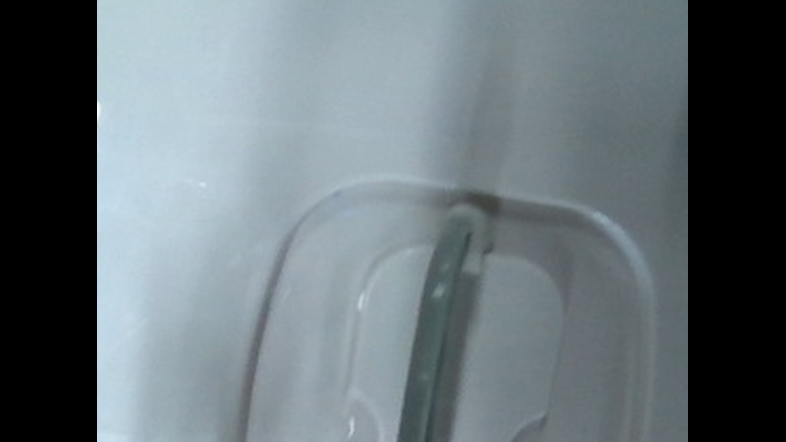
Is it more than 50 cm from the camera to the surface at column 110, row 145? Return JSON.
{"estimate": false}

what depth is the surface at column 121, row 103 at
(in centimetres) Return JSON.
{"estimate_cm": 19.7}

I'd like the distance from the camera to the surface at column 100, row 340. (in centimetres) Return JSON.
{"estimate_cm": 19.9}

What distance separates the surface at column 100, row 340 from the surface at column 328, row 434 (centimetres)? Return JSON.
{"estimate_cm": 6.1}

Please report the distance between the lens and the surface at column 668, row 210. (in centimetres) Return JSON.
{"estimate_cm": 20.5}

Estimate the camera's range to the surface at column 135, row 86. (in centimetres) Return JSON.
{"estimate_cm": 19.7}

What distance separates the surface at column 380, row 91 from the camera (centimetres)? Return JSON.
{"estimate_cm": 20.0}

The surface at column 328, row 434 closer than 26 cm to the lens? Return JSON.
{"estimate": true}

